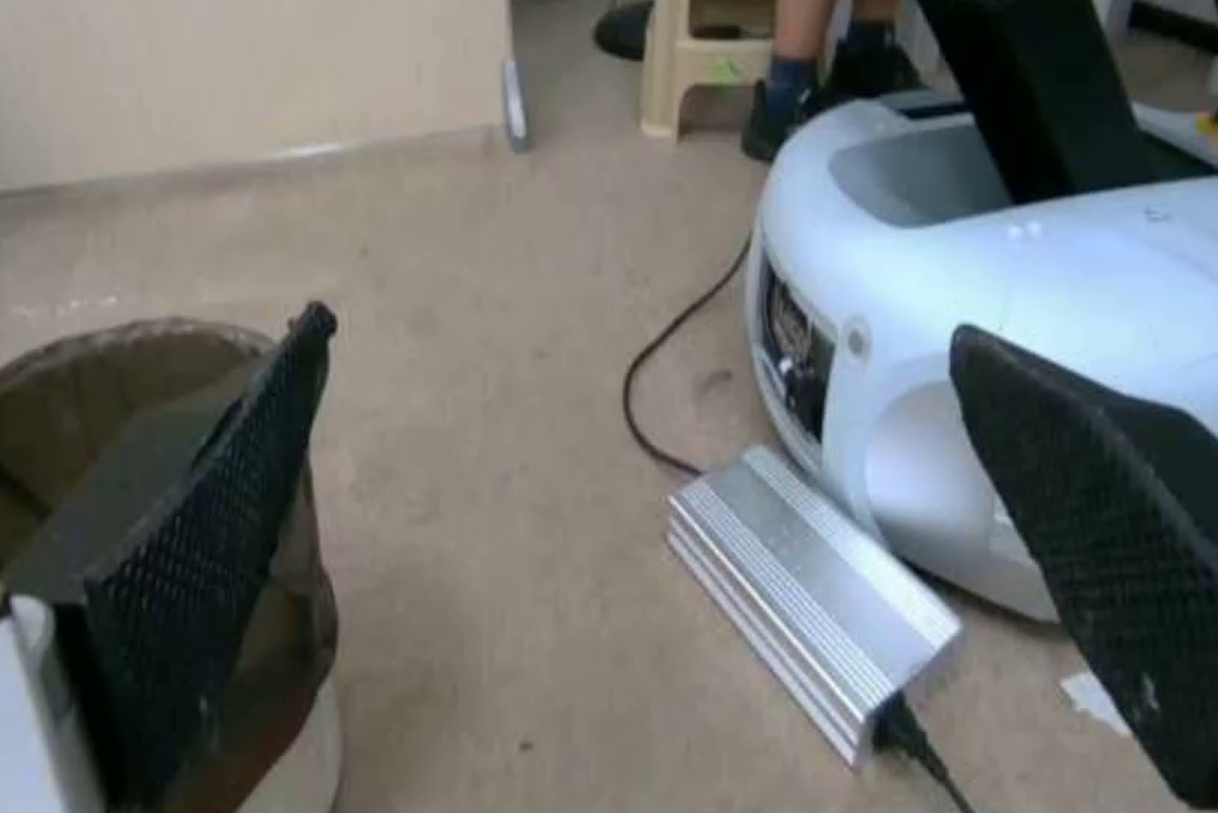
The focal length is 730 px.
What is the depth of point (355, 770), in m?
0.570
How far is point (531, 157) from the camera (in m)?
1.473
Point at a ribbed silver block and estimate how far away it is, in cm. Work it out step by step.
Location: (823, 602)
Endpoints: (750, 643), (871, 538)
Span in the image = √((871 - 750)² + (643 - 538)²) = 160 px
Real span ≈ 13.3 cm
Distance from the camera = focal length × real span / span in the image = 730 × 13.3 / 160 = 60.7 cm
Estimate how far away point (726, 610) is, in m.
0.661
